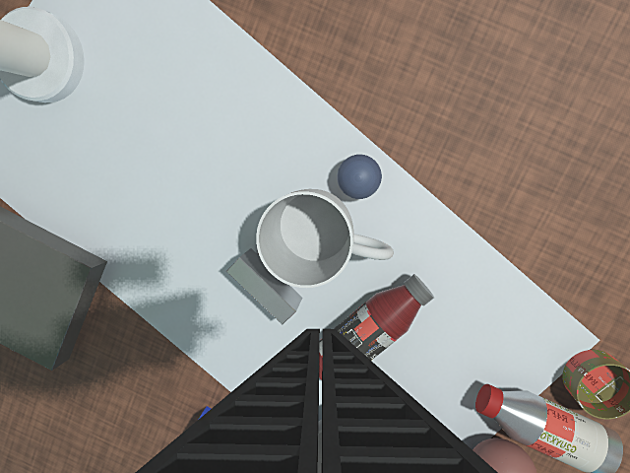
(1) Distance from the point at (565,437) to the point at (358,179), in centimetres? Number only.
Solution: 31.2
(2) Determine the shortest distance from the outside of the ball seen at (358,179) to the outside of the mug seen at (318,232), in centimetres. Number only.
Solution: 0.7
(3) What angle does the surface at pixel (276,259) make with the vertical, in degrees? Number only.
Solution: 2
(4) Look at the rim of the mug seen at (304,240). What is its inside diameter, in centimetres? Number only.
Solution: 7.9
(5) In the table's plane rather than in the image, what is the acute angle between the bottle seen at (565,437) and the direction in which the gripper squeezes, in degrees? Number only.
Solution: 23
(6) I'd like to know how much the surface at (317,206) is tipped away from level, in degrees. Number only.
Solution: 0
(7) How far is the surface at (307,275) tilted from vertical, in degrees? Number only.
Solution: 2
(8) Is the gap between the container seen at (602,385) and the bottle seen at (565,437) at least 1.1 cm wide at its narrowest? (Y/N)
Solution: N.
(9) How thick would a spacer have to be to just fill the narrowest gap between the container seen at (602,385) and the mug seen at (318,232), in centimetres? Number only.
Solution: 21.8
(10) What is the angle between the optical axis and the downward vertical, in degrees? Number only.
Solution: 12
